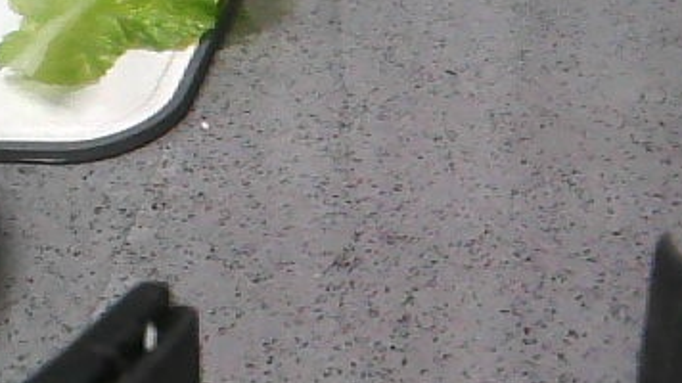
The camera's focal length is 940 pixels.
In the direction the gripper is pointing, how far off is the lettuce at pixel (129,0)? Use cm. approximately 36.3 cm
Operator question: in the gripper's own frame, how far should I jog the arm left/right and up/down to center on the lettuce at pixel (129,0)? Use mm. left 141 mm / down 57 mm
